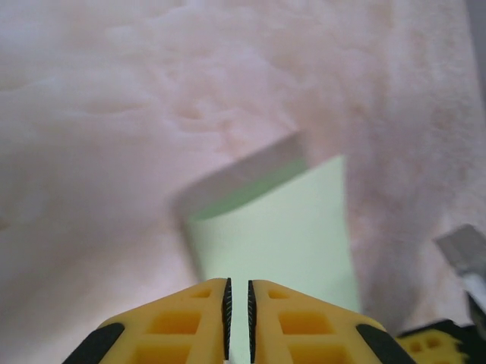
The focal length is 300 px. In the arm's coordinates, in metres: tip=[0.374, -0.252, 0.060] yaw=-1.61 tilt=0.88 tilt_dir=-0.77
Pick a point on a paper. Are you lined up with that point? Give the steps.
Paper: pixel (288, 236)
Going straight down, the gripper lands at: (173, 276)
Gap right in the image ~ 0.072 m
Gap up in the image ~ 0.017 m
Image right, in the arm's axes = (cos(yaw), sin(yaw)) = (cos(-1.61), sin(-1.61)) = (-0.039, -0.999)
Image up, in the arm's axes = (-sin(yaw), cos(yaw)) = (0.999, -0.039)
Move = gap right * image right + gap up * image up = 0.072 * (-0.039, -0.999) + 0.017 * (0.999, -0.039) = (0.014, -0.073) m
New position = tip + move = (0.374, -0.252) + (0.014, -0.073) = (0.388, -0.325) m
Distance to move = sqrt(0.014**2 + (-0.073)**2) = 0.074 m
Lined up (within 0.02 m)? 0.074 >= 0.02, so no
